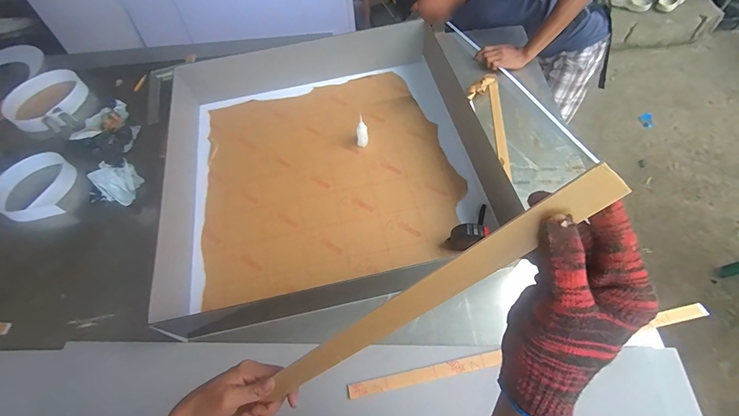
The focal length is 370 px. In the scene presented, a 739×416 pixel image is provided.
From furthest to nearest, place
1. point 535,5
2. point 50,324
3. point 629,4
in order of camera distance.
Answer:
point 629,4, point 535,5, point 50,324

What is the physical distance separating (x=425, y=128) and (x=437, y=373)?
66.2 cm

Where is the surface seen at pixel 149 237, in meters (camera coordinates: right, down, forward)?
(-0.547, 0.073, 0.908)

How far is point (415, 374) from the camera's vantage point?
2.420 feet

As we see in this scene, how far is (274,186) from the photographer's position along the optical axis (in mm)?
1006

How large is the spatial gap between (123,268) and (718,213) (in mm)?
2221

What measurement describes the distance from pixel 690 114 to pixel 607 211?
228.4 centimetres

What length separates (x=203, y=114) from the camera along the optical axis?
1104 mm

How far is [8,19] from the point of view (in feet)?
6.237

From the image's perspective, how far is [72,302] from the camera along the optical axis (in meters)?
0.864

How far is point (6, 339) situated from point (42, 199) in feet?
1.127

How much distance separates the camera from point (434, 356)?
750mm

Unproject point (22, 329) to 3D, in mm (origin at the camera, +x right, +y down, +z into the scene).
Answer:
(-787, 276, 829)

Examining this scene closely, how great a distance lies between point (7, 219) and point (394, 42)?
1158 millimetres

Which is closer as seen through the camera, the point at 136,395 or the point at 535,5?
the point at 136,395

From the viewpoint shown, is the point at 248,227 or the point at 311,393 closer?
the point at 311,393

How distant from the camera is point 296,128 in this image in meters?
1.108

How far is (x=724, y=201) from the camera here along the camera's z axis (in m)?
1.615

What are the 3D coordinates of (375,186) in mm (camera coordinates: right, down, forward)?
(16, -58, 984)

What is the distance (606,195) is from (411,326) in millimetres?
622

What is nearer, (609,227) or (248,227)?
(609,227)

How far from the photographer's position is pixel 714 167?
171.3 cm

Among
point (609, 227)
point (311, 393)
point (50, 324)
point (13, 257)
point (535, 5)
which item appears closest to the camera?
point (609, 227)
